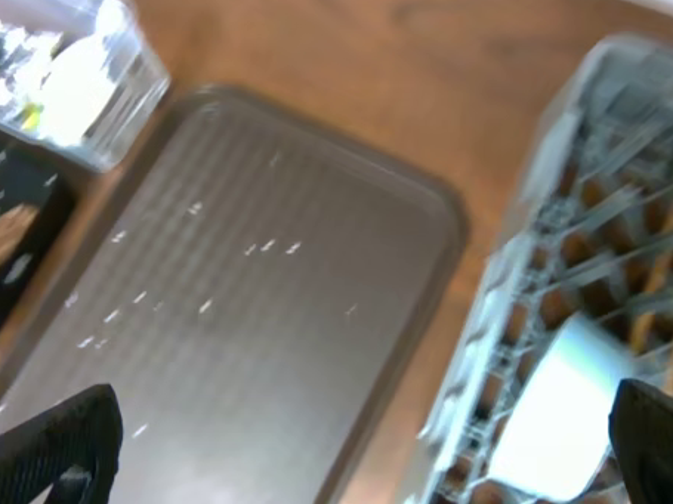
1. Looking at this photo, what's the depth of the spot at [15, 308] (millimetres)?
438
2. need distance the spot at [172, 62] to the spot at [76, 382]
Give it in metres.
0.309
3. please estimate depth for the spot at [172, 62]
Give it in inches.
19.0
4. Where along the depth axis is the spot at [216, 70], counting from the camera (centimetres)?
47.4
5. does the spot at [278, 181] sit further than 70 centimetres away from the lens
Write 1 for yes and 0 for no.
0
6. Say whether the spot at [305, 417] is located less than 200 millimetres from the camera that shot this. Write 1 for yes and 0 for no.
0
